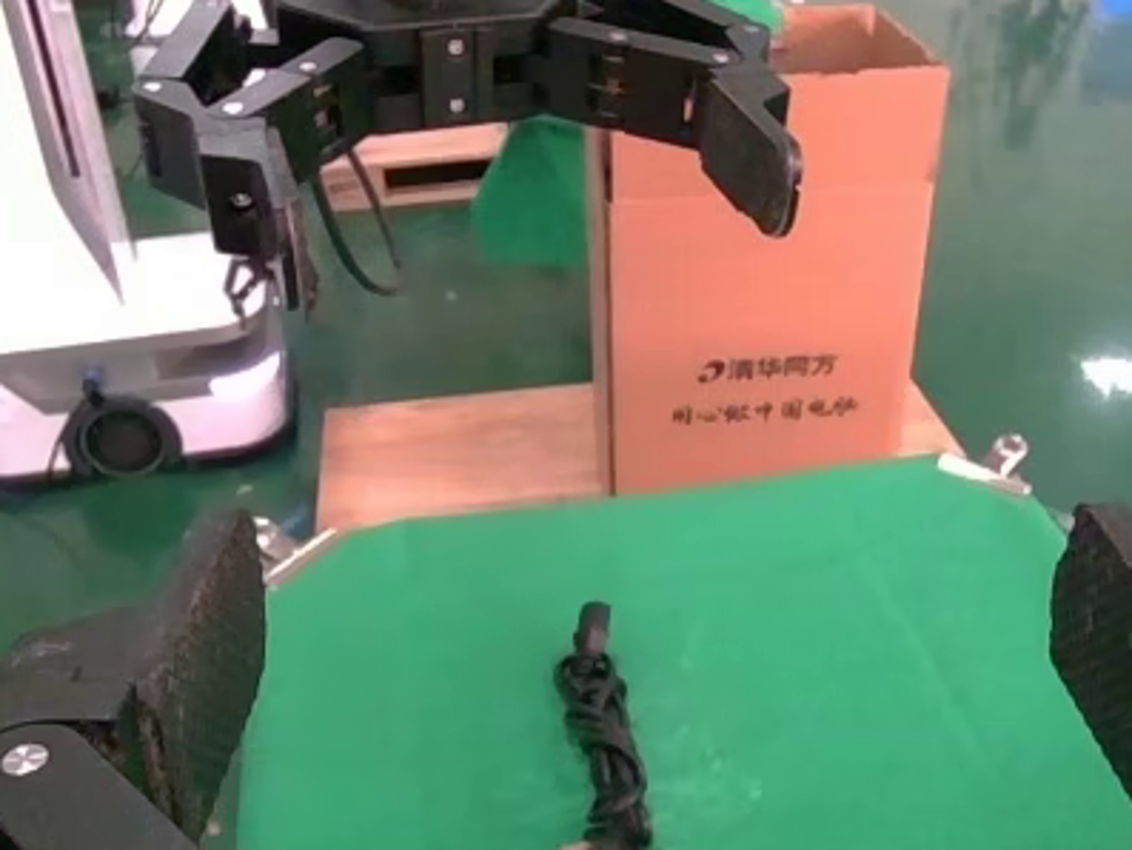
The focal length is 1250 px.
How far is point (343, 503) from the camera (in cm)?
206.6
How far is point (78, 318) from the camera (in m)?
2.12
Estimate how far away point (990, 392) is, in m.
2.17
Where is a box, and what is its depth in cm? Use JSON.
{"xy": [751, 326], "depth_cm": 157.0}
